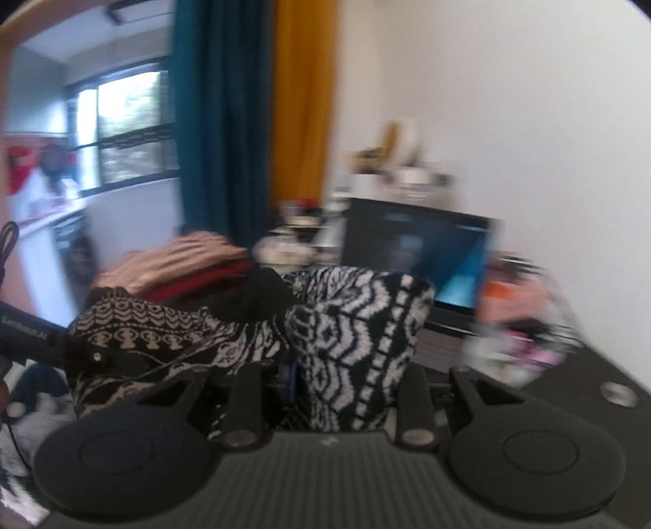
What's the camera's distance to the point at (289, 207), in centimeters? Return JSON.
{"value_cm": 114.0}
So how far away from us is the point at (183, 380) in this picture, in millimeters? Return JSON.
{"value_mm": 74}
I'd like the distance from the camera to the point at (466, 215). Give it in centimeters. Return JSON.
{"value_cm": 53.2}
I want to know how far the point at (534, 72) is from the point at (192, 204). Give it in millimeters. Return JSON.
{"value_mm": 1162}
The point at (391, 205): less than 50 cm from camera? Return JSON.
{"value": false}
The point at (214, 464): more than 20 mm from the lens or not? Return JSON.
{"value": true}
